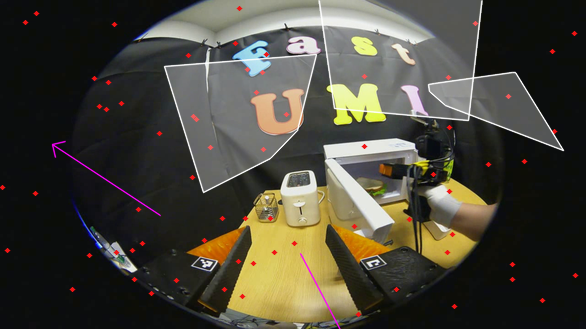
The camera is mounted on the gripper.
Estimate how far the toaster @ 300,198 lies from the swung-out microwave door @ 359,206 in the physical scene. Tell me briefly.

Around 265 millimeters, point to point.

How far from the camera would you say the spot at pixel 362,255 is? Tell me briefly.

Maybe 80 millimeters.

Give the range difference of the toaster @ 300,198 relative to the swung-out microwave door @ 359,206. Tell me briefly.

Just about 250 millimeters.

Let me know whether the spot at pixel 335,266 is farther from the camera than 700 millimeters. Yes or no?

no

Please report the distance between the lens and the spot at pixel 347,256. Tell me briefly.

80 millimeters or so.

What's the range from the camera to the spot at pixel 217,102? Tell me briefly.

It's 769 millimeters away.

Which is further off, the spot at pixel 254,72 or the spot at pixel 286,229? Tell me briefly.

The spot at pixel 254,72 is farther.

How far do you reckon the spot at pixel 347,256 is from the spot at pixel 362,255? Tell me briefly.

Looks like 12 millimeters.

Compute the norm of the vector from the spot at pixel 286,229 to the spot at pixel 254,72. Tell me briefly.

Close to 996 millimeters.

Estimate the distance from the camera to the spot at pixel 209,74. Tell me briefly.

Approximately 719 millimeters.

